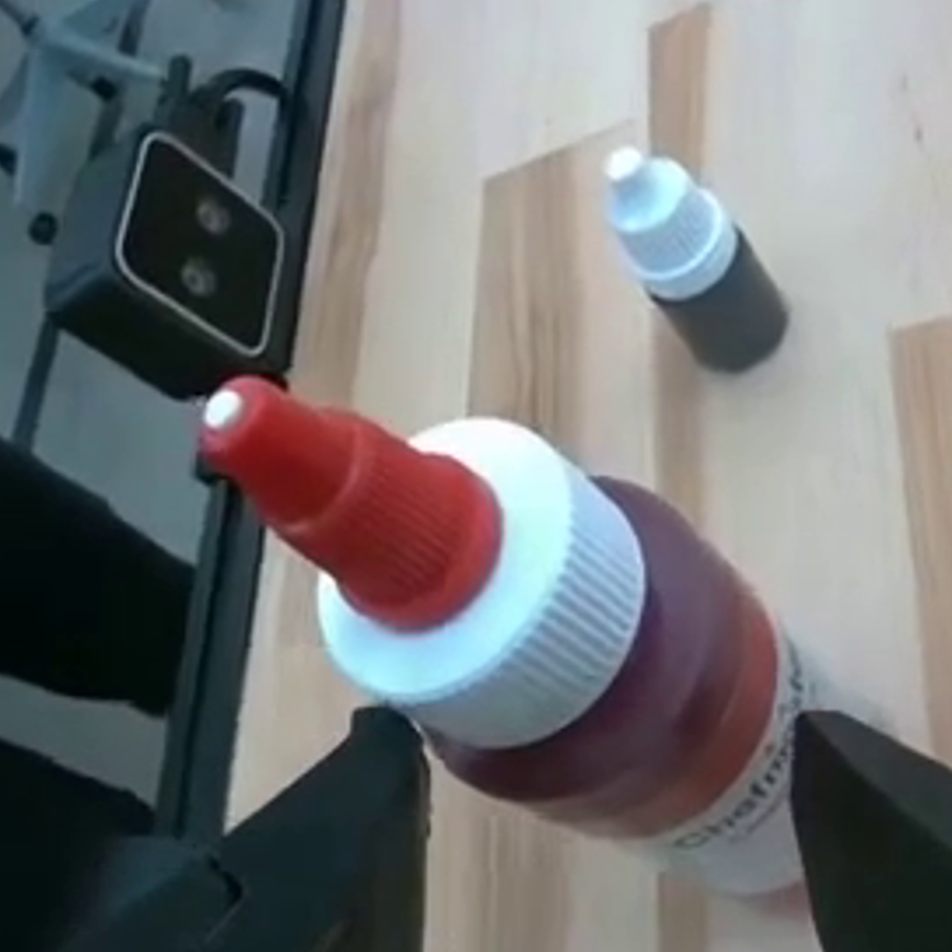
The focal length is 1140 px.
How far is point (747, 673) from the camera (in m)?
0.11
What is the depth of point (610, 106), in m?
0.26
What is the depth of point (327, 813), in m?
0.08
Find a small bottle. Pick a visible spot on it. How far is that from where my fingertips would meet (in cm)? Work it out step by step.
Where the fingertips would meet: pixel (616, 758), depth ≈ 10.9 cm
Small bottle: pixel (537, 607), depth ≈ 8.7 cm
Forward = object depth − fingertip depth = 8.7 − 10.9 = -2.2 cm
Right of the fingertips ≈ -0.8 cm
Down from the fingertips ≈ -1.5 cm
Total distance = √(forward² + right² + down²) = √((-2.2)² + (-0.8)² + (-1.5)²) = 2.8 cm
